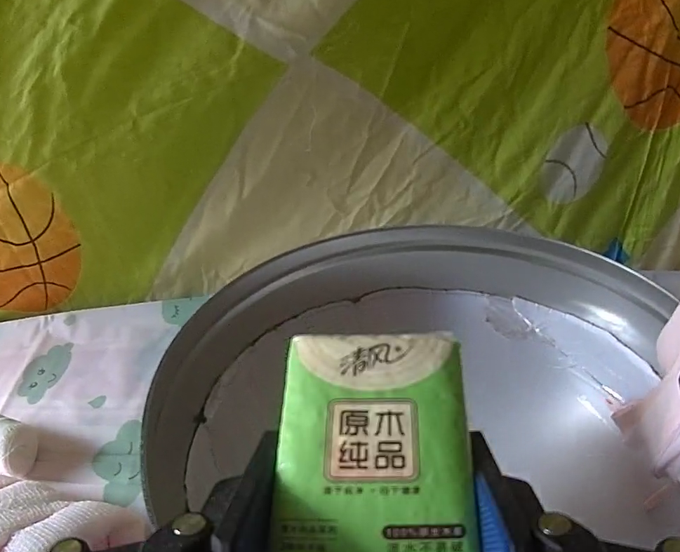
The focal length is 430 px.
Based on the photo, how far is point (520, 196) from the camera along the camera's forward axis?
319mm

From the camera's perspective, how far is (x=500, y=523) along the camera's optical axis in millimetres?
72

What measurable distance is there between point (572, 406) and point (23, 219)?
39.9 cm

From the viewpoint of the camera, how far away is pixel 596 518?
0.477 ft

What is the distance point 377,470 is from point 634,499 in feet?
0.516

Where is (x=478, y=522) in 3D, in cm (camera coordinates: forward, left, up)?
(8.3, -3.2, -5.6)

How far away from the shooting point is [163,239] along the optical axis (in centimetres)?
31.5

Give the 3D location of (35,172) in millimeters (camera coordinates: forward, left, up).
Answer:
(247, 219, 82)

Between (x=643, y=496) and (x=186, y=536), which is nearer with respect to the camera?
(x=186, y=536)

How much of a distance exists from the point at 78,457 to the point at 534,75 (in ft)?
1.307

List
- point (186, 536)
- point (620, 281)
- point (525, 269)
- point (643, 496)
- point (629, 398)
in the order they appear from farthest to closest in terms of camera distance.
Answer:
point (525, 269) → point (620, 281) → point (629, 398) → point (643, 496) → point (186, 536)

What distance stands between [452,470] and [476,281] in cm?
21.4

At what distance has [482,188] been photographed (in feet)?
1.048

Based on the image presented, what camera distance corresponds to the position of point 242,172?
296 millimetres

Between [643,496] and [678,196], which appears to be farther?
[678,196]

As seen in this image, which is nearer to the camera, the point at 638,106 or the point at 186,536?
the point at 186,536

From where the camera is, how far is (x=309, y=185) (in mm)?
312

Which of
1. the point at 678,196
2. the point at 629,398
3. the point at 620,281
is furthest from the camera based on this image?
the point at 678,196

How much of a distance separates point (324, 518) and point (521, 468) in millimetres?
134

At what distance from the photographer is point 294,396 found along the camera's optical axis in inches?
4.27

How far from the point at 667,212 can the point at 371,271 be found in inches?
11.82

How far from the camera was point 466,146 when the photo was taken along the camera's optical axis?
0.304 metres

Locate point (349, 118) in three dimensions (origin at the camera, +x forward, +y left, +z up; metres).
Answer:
(0.286, -0.005, 0.110)
